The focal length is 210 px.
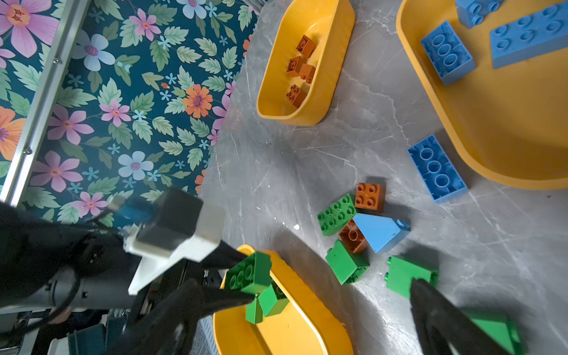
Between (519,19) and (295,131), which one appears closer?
(519,19)

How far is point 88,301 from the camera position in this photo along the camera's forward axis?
0.616ft

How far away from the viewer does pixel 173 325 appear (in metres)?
0.082

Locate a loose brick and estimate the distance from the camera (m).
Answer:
(497,330), 0.152 m

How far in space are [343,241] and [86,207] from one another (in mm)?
770

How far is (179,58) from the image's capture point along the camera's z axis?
0.695m

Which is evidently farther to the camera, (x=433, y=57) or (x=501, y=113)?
(x=433, y=57)

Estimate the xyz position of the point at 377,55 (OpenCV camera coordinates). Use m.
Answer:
(0.150, -0.182, 0.318)

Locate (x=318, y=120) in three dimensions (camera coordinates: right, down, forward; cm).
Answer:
(6.5, -9.7, 37.3)

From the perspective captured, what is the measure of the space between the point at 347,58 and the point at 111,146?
0.701 m

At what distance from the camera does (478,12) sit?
204 millimetres

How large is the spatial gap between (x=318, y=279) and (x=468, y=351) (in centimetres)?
28.1

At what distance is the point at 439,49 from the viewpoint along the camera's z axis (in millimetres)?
225

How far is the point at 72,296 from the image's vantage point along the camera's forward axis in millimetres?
182

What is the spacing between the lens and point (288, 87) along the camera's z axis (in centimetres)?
46.9

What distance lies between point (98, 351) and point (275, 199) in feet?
2.265

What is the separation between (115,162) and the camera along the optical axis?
687 mm

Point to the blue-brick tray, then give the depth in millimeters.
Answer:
[510, 134], 183 millimeters

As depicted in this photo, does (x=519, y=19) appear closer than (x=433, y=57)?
Yes
